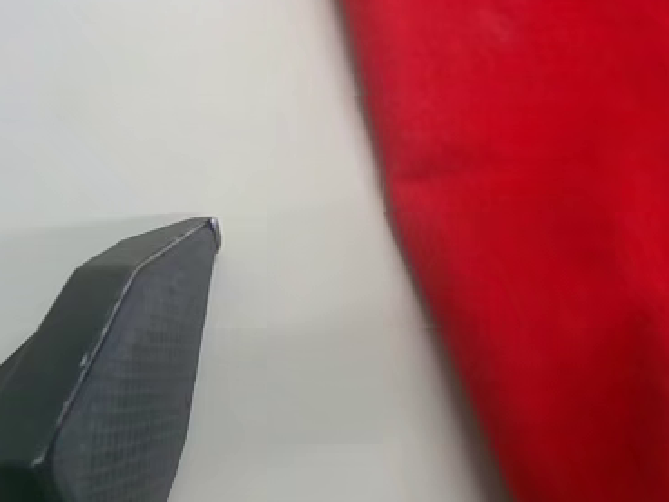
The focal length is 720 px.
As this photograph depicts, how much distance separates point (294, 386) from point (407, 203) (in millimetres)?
34

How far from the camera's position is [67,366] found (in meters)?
0.06

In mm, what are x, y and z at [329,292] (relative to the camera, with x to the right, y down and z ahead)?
(-1, 6, 112)

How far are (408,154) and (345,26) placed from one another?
3.8 centimetres

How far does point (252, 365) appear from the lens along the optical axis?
102 millimetres

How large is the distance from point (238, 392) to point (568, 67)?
8.2cm

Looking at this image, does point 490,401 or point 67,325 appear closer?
point 67,325

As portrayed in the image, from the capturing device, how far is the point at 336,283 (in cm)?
11.3

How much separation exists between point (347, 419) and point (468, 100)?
53mm

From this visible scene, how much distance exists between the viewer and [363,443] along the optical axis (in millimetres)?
102

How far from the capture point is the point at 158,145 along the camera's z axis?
11.5 centimetres

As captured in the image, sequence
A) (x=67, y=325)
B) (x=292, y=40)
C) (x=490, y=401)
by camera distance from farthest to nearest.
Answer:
(x=292, y=40)
(x=490, y=401)
(x=67, y=325)

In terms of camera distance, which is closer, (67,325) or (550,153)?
(67,325)

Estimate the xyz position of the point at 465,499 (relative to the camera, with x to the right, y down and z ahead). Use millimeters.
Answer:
(18, 34, 101)

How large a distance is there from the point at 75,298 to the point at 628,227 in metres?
0.08

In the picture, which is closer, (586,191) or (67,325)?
(67,325)

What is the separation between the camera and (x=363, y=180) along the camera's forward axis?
0.12 metres

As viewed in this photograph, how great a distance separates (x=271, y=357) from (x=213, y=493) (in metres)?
0.02

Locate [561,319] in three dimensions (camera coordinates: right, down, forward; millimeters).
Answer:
(32, 10, 100)

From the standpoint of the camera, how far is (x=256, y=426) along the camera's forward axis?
0.10m

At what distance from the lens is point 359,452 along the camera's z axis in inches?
4.00

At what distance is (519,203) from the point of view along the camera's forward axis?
0.11 m

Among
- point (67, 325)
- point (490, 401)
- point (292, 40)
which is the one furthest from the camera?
point (292, 40)
